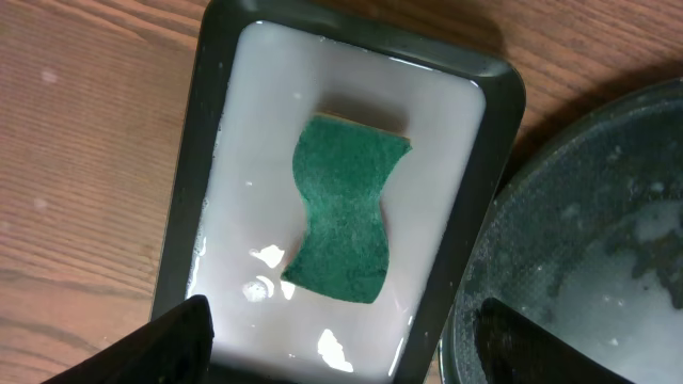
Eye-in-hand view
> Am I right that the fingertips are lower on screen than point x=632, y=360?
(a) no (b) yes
a
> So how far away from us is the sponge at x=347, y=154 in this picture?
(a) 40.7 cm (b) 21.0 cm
b
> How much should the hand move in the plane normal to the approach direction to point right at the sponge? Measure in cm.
Right 0.3 cm, then up 0.1 cm.
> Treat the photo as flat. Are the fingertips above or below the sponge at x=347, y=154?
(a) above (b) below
b
